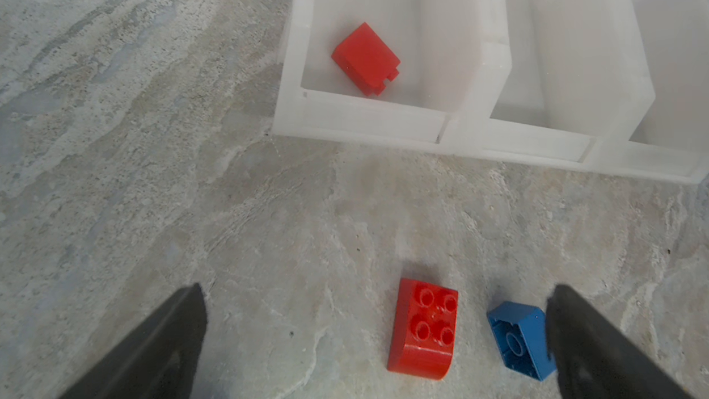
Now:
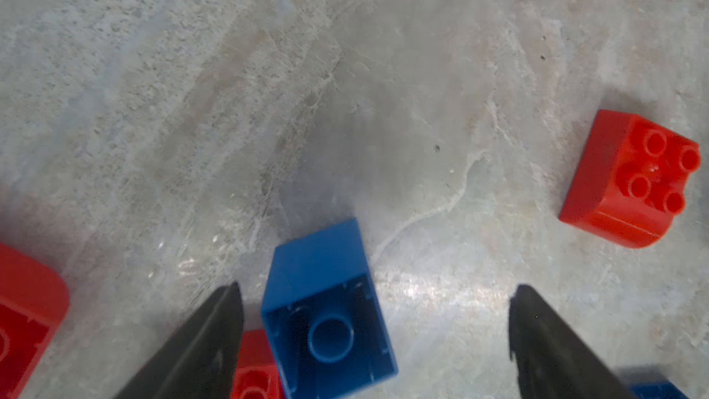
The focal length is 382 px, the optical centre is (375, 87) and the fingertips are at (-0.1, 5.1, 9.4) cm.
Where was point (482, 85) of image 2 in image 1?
[320, 278]
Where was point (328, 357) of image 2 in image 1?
out of view
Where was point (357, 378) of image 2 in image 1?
out of view
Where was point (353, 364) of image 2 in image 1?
out of view
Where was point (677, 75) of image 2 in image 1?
[446, 243]
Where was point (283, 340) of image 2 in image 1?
out of view
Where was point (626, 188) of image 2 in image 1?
[416, 334]
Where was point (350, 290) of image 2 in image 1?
out of view
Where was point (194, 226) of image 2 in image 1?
out of view
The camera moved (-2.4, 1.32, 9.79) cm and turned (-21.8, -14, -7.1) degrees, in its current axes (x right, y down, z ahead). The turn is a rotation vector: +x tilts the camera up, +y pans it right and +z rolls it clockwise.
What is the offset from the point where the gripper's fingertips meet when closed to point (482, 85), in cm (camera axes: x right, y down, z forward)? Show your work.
In image 1: (320, 278)
Lens distortion: small
Corrected for the turn = (320, 278) rotated by (21.8, 14, 7.1) degrees = (403, 116)
Shift in x = 403 - 482 = -79 px
Pixels from centre = 403 - 375 = 28 px
Depth = (focal length * move right - pixels from centre * move ahead) / shift = (382 * (-2.4) - 28 * 9.79) / (-79) = (-916.8 - 274.12) / (-79) = -1190.92 / (-79) = 15.1 cm
Right of the camera = (x - centre x) * depth / focal length = (482 - 375) * 15.1 / 382 = 4.2 cm
Down from the camera = (y - centre y) * depth / focal length = (85 - 87) * 15.1 / 382 = -0.1 cm
Offset = (right, down, depth) - fingertips = (4.2, -0.1, 15.1) - (-0.1, 5.1, 9.4) = (4.3, -5.2, 5.7) cm
Is that point where the fingertips would close? no
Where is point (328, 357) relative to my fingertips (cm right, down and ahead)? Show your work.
In image 1: out of view, so can't triangulate
Depth: about 10.8 cm
Right of the camera: about -1.3 cm
Down from the camera: about 7.1 cm
Offset = (right, down, depth) - fingertips = (-1.3, 7.1, 10.8) - (-0.1, 5.1, 9.4) = (-1.2, 2.0, 1.4) cm
Is that point where the fingertips would close? no
